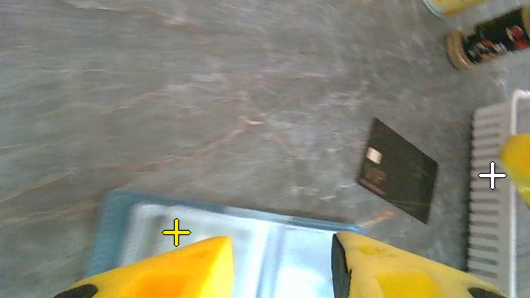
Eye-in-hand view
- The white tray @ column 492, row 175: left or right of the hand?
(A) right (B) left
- A
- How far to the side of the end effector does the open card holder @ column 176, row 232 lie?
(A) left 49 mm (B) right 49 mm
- A
